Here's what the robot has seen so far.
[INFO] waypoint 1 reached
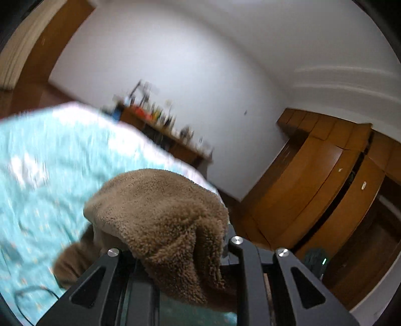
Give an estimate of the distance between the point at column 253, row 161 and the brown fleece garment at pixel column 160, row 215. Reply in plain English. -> The distance is about 3.47 m.
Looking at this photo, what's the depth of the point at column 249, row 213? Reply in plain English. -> Maybe 2.51 m.
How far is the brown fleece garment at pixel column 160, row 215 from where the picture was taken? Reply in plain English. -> The brown fleece garment at pixel column 160, row 215 sits about 0.07 m away.
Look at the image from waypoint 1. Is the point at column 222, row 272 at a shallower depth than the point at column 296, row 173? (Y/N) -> Y.
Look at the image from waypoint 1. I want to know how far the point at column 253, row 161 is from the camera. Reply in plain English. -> Roughly 3.28 m.
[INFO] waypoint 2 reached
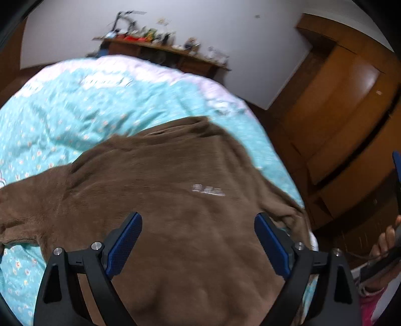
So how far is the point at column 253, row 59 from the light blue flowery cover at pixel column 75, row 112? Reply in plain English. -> Around 2.79 m, point to point.
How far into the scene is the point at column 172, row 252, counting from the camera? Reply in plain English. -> I'd estimate 0.24 m.
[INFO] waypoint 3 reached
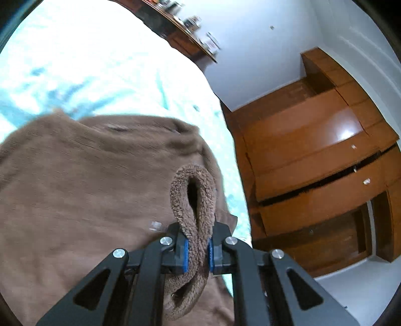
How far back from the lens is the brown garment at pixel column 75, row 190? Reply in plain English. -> Approximately 0.14 m.
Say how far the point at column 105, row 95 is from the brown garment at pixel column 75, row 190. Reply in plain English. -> Around 0.14 m, point to point.
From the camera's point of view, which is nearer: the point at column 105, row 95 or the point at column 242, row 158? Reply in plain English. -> Looks like the point at column 105, row 95.
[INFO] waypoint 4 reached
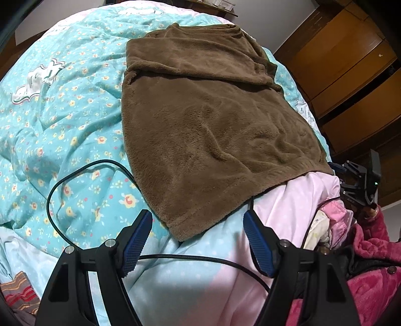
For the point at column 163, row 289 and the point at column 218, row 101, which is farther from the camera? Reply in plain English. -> Looks like the point at column 218, row 101.
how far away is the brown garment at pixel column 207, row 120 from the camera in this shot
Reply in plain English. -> I'd estimate 0.22 m.
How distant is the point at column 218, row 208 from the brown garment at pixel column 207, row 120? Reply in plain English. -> approx 0.13 m
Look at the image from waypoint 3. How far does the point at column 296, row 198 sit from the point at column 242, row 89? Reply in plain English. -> About 2.24 m apart.
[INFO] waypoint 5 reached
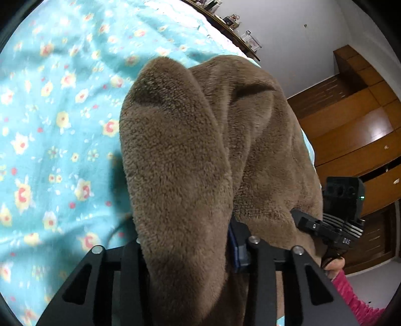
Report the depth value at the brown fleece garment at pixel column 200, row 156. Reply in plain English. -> Its depth is about 0.07 m.
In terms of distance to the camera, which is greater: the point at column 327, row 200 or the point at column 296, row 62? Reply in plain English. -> The point at column 296, row 62 is farther.
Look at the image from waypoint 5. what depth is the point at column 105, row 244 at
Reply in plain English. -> It's roughly 0.09 m from the lens.
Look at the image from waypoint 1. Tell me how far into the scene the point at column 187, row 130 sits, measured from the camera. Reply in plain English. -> The point at column 187, row 130 sits about 2.69 m away.
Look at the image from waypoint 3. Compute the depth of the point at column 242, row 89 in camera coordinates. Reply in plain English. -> It's about 2.62 m away.
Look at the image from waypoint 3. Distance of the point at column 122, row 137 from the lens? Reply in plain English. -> About 0.18 m from the camera.
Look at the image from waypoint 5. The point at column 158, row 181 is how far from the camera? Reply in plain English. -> The point at column 158, row 181 sits about 0.07 m away.
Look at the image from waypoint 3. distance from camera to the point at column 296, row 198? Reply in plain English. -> About 1.41 m from the camera.
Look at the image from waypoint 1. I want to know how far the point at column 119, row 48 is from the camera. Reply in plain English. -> Depth: 1.82 m.
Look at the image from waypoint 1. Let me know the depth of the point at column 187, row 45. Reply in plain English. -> 2.06 m.
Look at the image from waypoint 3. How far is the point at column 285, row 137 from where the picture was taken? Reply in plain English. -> The point at column 285, row 137 sits about 1.75 m away.
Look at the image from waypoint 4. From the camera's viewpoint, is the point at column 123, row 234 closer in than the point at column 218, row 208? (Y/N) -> Y.
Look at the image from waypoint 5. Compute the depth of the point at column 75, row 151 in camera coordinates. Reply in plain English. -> 0.09 m, roughly.
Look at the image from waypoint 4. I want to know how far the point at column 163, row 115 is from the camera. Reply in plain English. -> Looks like 0.22 m.
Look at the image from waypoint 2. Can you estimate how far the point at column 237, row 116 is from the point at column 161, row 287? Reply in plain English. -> I'd say 0.72 m.
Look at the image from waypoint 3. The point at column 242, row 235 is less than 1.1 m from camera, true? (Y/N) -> Y.
